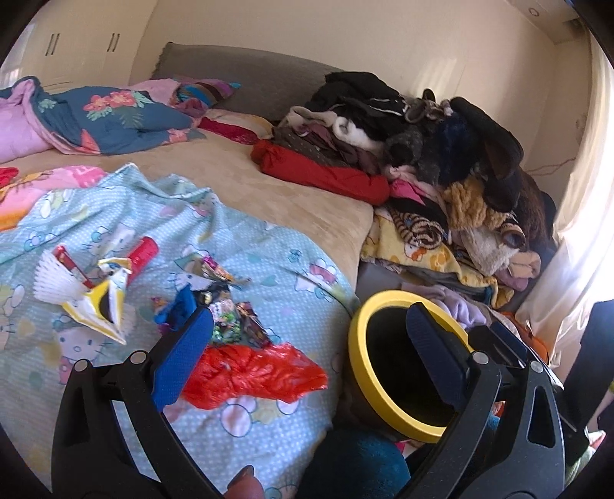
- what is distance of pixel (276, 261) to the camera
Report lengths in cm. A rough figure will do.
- Approx. 36 centimeters
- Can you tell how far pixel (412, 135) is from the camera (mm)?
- Approx. 795 millimeters
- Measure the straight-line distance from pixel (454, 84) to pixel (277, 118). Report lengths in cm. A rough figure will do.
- Approx. 130 centimeters
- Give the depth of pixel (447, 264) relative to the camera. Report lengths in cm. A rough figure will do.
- Approx. 84 centimeters
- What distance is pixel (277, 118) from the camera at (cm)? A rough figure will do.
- Approx. 135 centimeters
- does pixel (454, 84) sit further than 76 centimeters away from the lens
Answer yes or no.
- Yes
